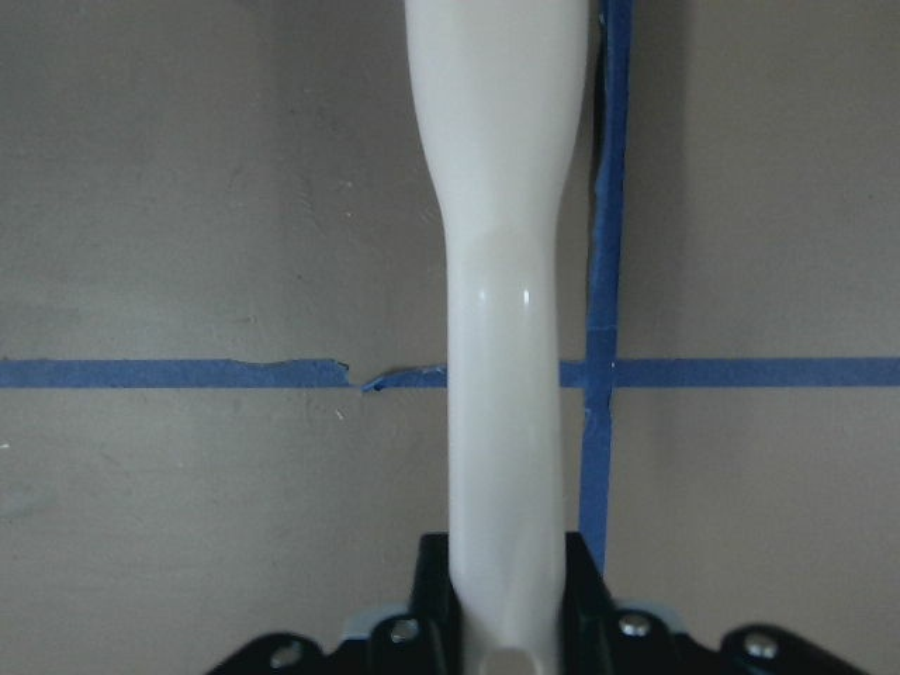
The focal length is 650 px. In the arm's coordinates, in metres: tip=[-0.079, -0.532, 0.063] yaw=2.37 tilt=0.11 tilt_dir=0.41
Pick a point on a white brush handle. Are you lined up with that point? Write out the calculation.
White brush handle: at (495, 63)
Going straight down, the gripper lands at: (496, 470)
Offset right in the picture ≈ -0.002 m
Offset up in the picture ≈ 0.118 m
Picture right, in the arm's axes = (cos(yaw), sin(yaw)) = (cos(2.37), sin(2.37)) = (-0.717, 0.697)
Picture up, in the arm's axes = (-sin(yaw), cos(yaw)) = (-0.697, -0.717)
Move = offset right × picture right + offset up × picture up = -0.002 × (-0.717, 0.697) + 0.118 × (-0.697, -0.717) = (-0.081, -0.086) m
New position = tip + move = (-0.079, -0.532) + (-0.081, -0.086) = (-0.160, -0.618) m
Distance to move = √((-0.081)² + (-0.086)²) = 0.118 m
Lined up (within 0.02 m)? 0.118 ≥ 0.02, so no
